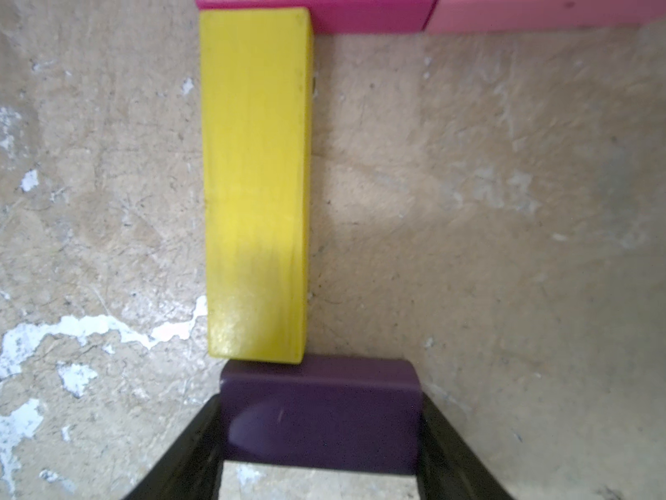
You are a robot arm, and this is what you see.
Camera-to-magenta block at <368, 20> range? [mm] Depth: 75 millimetres.
The pink block at <544, 17> — depth? [mm] 76 millimetres.
So which is further, the bench at <523, 216> or pixel <153, 471>? I'd go with the bench at <523, 216>.
From the camera, how far is the long yellow block at <256, 186>? [mm] It's roughly 76 millimetres from the lens.
Estimate how far from the lens pixel <76, 175> is. [mm] Its depth is about 90 millimetres.
